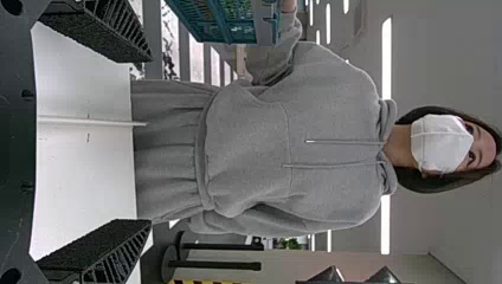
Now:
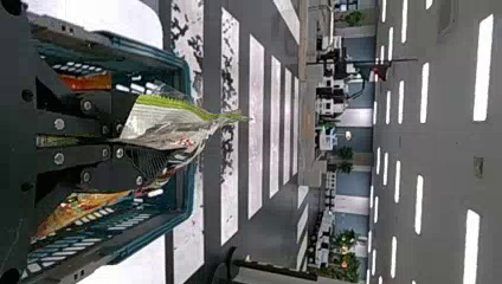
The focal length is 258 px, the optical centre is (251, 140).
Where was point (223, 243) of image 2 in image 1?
[171, 226]
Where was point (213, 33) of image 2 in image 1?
[152, 15]
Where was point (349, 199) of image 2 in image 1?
hidden
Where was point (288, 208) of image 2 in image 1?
hidden
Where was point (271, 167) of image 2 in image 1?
hidden
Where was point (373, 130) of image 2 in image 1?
hidden
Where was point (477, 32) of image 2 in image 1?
[381, 32]
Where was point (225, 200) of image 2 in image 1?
hidden
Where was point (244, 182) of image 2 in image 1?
hidden
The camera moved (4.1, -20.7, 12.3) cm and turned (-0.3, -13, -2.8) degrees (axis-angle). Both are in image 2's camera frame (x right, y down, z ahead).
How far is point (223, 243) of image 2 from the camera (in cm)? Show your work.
Same point in image 1: (171, 226)
Lens distortion: small
Without the rotation = (171, 226) rotated by (0.3, 13, 2.8) degrees = (228, 218)
Shift in y = 218 − 243 = -25 px
Pixels from centre = 218 − 140 = 78 px
Depth = (focal length × move down − pixels from centre × move ahead) / shift = (258 × (-20.7) − 78 × 12.3) / (-25) = (-5340.6 − 959.4) / (-25) = -6300 / (-25) = 252.0 cm
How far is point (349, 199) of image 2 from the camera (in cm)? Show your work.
Same point in image 1: hidden, so can't triangulate
Estimated depth ≈ 1325.0 cm
